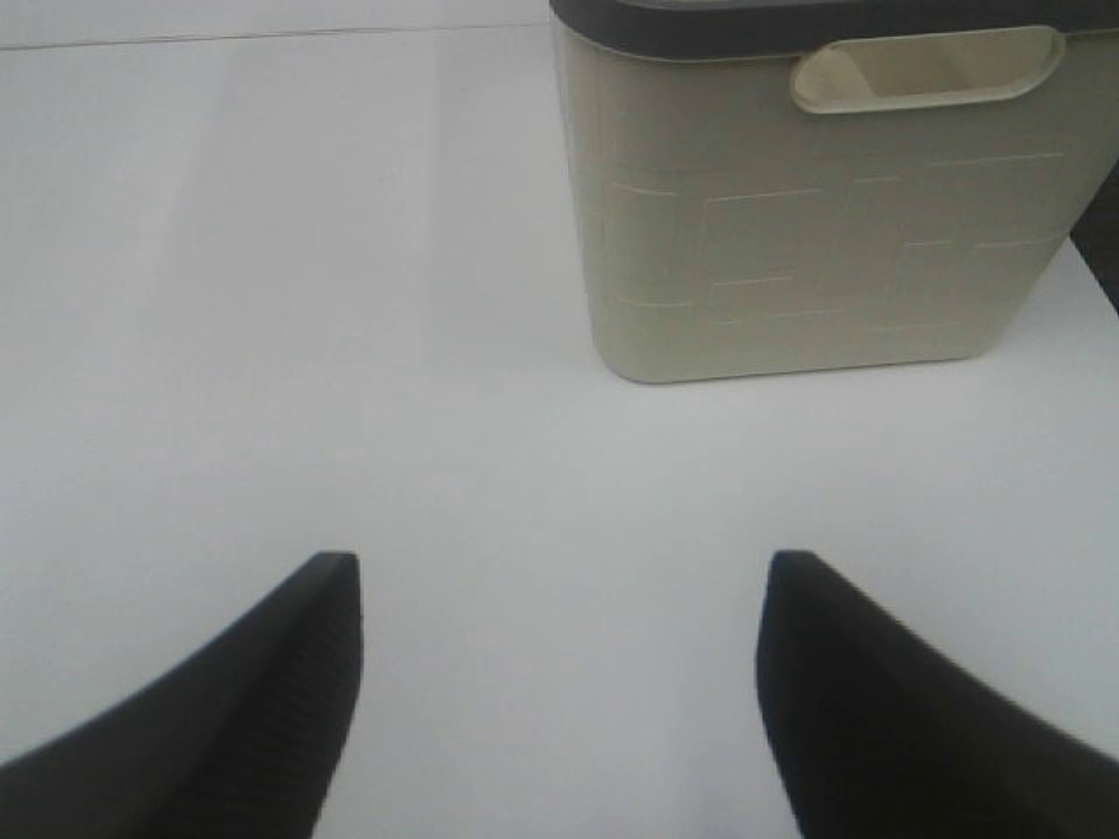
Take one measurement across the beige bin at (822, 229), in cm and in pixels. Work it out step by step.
Real span ≈ 20.4 cm
Edge pixels: (574, 192), (1095, 192)
Apparent span = 1095 − 574 = 521 px
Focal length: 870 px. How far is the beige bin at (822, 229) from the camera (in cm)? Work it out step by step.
Depth = focal length × real span ÷ apparent span = 870 × 20.4 ÷ 521 = 34.1 cm
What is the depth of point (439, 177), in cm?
55.9
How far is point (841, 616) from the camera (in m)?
0.10
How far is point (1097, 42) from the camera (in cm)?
28.7
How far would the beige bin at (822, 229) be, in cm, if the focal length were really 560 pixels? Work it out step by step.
Depth = focal length × real span ÷ apparent span = 560 × 20.4 ÷ 521 = 21.9 cm
